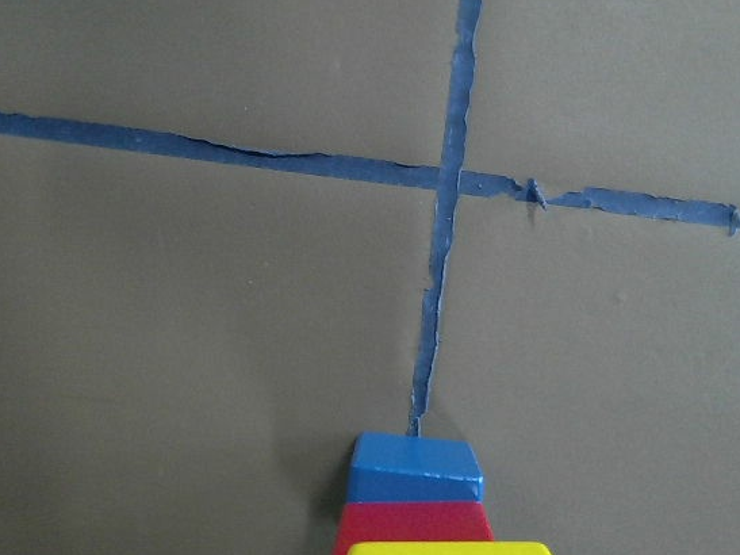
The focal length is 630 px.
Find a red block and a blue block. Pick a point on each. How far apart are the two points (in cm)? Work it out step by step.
Red block: pixel (367, 520), depth ≈ 21.2 cm
Blue block: pixel (394, 469), depth ≈ 23.2 cm
Gap across the image ≈ 1.5 cm
Depth gap = 23.2 - 21.2 = 2.0 cm
Distance = √(gap across the image² + depth gap²) = √(1.5² + 2.0²) = 2.5 cm
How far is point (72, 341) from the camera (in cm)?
27.5
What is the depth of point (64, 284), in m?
0.274
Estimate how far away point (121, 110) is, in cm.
27.1
